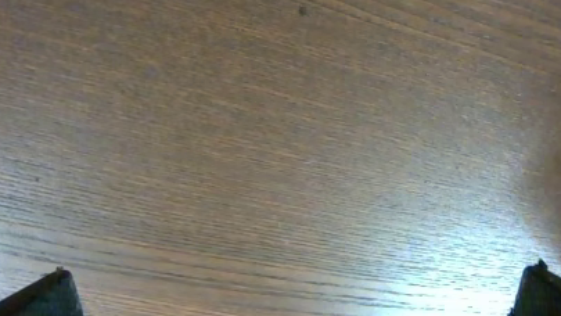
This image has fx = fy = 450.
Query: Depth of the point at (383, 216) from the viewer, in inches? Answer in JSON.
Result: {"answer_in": 10}
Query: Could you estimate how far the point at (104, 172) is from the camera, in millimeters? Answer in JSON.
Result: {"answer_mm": 229}
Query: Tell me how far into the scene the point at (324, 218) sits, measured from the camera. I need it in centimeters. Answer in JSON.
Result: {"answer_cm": 24}
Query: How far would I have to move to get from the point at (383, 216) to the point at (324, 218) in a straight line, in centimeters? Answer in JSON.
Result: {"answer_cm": 3}
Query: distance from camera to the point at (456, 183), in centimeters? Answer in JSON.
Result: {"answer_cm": 24}
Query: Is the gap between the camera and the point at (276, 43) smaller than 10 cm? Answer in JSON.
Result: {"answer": false}
